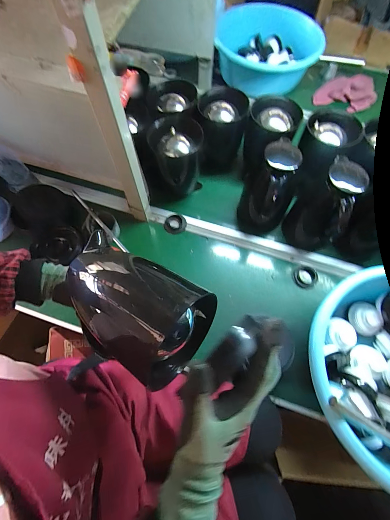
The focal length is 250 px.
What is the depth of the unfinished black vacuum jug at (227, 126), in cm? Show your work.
Edge pixels: (234, 88), (215, 168)
Actual size ≈ 23.5 cm
Size in pixels = √((234 − 215)² + (168 − 88)²) = 82 px
Distance = focal length × actual size / size in pixels = 250 × 23.5 / 82 = 71.6 cm
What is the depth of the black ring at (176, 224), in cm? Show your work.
Edge pixels: (163, 224), (186, 224)
Actual size ≈ 6.5 cm
Size in pixels = 186 − 163 = 23 px
Distance = focal length × actual size / size in pixels = 250 × 6.5 / 23 = 70.7 cm
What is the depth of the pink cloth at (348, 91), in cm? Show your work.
Edge pixels: (312, 99), (375, 91)
Actual size ≈ 23.0 cm
Size in pixels = √((375 − 312)² + (99 − 91)²) = 64 px
Distance = focal length × actual size / size in pixels = 250 × 23.0 / 64 = 89.8 cm
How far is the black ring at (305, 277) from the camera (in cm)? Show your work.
Edge pixels: (293, 277), (318, 277)
Actual size ≈ 6.3 cm
Size in pixels = 318 − 293 = 25 px
Distance = focal length × actual size / size in pixels = 250 × 6.3 / 25 = 63.0 cm
